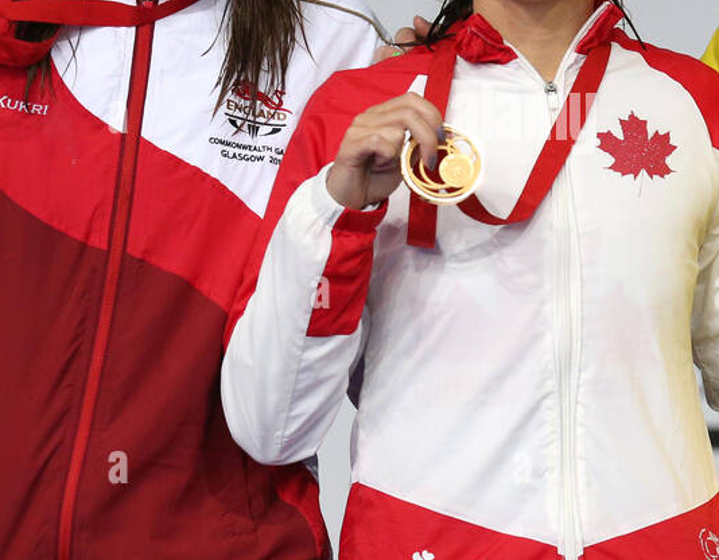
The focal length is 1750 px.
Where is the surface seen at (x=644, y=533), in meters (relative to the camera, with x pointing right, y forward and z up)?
(0.29, 1.81, -0.26)

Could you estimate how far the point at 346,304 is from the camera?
1.82 meters

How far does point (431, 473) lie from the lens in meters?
1.84

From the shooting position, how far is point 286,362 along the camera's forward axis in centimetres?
184

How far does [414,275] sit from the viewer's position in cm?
191

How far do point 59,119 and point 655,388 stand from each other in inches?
29.6

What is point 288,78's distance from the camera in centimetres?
210

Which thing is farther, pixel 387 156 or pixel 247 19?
pixel 247 19

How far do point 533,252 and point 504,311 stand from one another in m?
0.07

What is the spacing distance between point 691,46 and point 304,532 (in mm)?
1854

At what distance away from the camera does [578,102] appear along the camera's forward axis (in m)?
1.90

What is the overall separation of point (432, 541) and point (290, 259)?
33 cm

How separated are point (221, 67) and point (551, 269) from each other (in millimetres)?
489

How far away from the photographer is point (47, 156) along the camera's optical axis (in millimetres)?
2039

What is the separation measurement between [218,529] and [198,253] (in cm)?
31

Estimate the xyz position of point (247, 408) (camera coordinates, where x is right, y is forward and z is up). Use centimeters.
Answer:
(-12, 189, -14)

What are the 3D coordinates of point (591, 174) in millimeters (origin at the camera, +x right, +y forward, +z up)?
(250, 1876, 114)

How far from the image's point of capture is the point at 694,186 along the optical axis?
6.23ft

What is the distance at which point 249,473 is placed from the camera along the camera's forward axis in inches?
80.5
